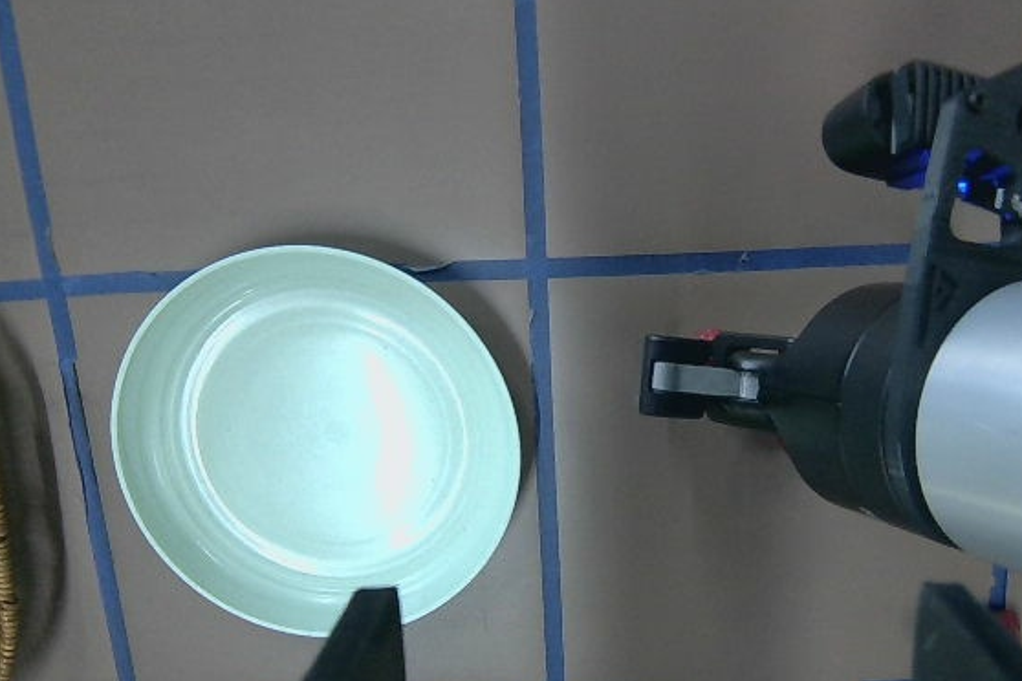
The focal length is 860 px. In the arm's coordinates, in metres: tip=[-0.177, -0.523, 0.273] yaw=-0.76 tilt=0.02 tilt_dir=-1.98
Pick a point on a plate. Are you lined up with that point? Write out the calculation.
Plate: pixel (317, 438)
Where the gripper would land: (626, 355)
Offset right in the image: about -0.155 m
Offset up in the image: about -0.040 m
Image right, in the arm's axes = (cos(yaw), sin(yaw)) = (cos(-0.76), sin(-0.76)) = (0.725, -0.689)
Image up, in the arm's axes = (-sin(yaw), cos(yaw)) = (0.689, 0.725)
Move = offset right * image right + offset up * image up = -0.155 * (0.725, -0.689) + (-0.040) * (0.689, 0.725) = (-0.140, 0.078) m
Target = tip + move = (-0.177, -0.523) + (-0.140, 0.078) = (-0.317, -0.445) m
Length of the move = sqrt((-0.140)^2 + 0.078^2) = 0.160 m
Lined up (within 0.02 m)? 0.160 >= 0.02, so no
